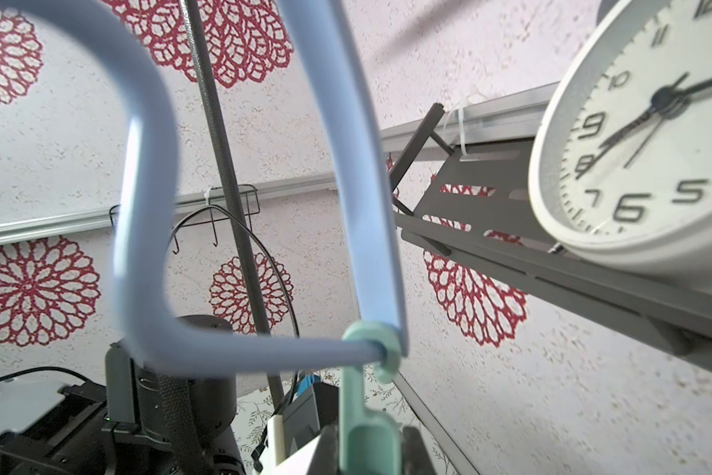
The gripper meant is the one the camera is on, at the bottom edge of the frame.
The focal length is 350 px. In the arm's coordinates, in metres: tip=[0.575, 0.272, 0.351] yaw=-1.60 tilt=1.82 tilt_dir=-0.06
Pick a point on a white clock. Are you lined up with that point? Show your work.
White clock: at (708, 109)
Where the gripper would land if it went straight down: (371, 449)
Offset right in the image ~ 0.103 m
Offset up in the image ~ 0.021 m
Image right, in the arm's axes = (cos(yaw), sin(yaw)) = (cos(-1.60), sin(-1.60)) = (-0.029, -1.000)
Image up, in the arm's axes = (-sin(yaw), cos(yaw)) = (1.000, -0.029)
Move = offset right * image right + offset up * image up = 0.103 * (-0.029, -1.000) + 0.021 * (1.000, -0.029) = (0.018, -0.104) m
Goal = tip + move = (0.575, 0.272) + (0.018, -0.104) = (0.593, 0.168) m
Distance to move = sqrt(0.018**2 + (-0.104)**2) = 0.106 m
Lined up (within 0.02 m)? 0.106 >= 0.02, so no
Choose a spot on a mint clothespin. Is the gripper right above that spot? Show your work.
Mint clothespin: at (369, 462)
Where the gripper would land if it went straight down: (371, 449)
Offset right in the image ~ 0.000 m
Offset up in the image ~ -0.017 m
Image right, in the arm's axes = (cos(yaw), sin(yaw)) = (cos(-1.60), sin(-1.60)) = (-0.029, -1.000)
Image up, in the arm's axes = (-sin(yaw), cos(yaw)) = (1.000, -0.029)
Move = offset right * image right + offset up * image up = 0.000 * (-0.029, -1.000) + (-0.017) * (1.000, -0.029) = (-0.017, 0.000) m
Goal = tip + move = (0.575, 0.272) + (-0.017, 0.000) = (0.558, 0.272) m
Distance to move = sqrt((-0.017)**2 + 0.000**2) = 0.017 m
Lined up (within 0.02 m)? 0.017 < 0.02, so yes
